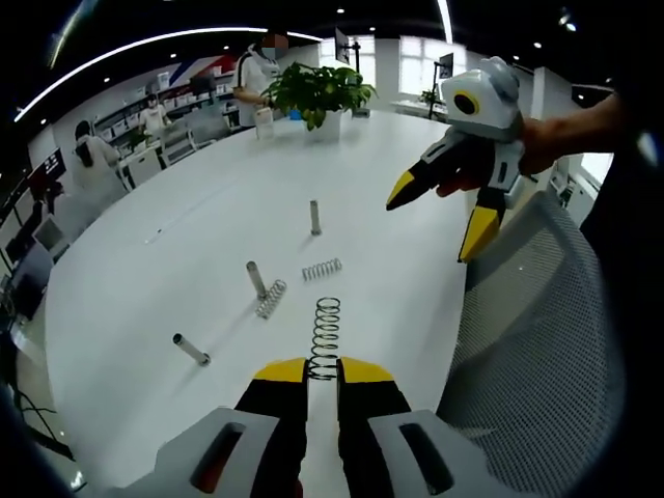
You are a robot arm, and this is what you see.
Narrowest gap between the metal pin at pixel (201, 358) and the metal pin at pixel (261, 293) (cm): 9.5
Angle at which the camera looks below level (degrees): 43
